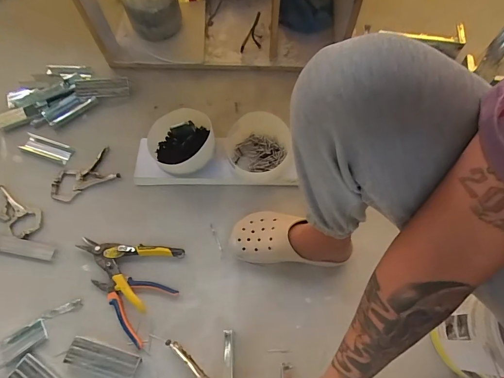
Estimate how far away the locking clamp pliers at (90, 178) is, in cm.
80.0
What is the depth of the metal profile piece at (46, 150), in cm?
83.9
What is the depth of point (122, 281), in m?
0.686
